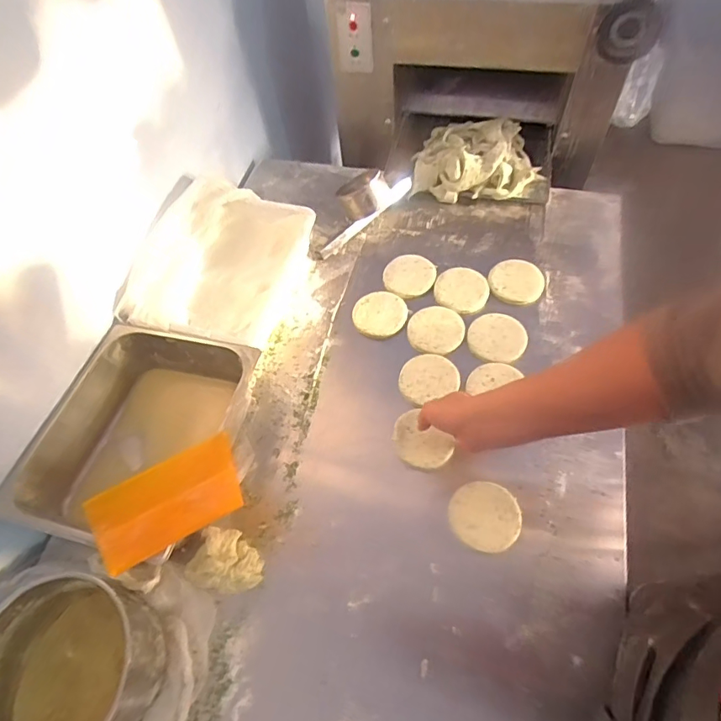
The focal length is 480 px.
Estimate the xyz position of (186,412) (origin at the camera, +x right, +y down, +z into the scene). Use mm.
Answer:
(-313, 93, 867)

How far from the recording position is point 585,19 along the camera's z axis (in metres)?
0.93

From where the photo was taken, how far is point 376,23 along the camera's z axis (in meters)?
0.94

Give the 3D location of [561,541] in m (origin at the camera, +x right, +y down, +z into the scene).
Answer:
(0.274, 0.247, 0.658)

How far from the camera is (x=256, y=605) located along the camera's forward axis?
65.4cm

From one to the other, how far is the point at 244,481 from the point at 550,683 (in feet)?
1.56

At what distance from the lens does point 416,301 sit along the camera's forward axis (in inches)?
34.70

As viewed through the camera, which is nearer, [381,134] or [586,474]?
[586,474]

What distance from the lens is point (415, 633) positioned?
0.63 meters

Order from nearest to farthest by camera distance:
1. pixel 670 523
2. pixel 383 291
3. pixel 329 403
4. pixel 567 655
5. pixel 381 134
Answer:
pixel 567 655 → pixel 329 403 → pixel 383 291 → pixel 381 134 → pixel 670 523

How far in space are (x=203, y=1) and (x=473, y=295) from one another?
1004 millimetres

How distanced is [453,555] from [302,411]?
323 mm

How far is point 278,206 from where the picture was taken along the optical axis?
93.2cm

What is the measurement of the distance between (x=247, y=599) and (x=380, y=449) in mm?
283

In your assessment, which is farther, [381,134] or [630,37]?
[381,134]

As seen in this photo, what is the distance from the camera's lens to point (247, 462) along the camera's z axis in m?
0.74

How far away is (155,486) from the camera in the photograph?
0.61 meters

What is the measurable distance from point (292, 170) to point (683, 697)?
1.11m

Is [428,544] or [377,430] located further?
[377,430]

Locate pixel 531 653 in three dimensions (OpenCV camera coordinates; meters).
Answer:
(0.209, 0.359, 0.592)

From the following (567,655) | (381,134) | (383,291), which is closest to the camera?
(567,655)

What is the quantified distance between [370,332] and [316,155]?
3.236 feet

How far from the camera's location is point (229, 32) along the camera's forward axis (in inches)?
48.99
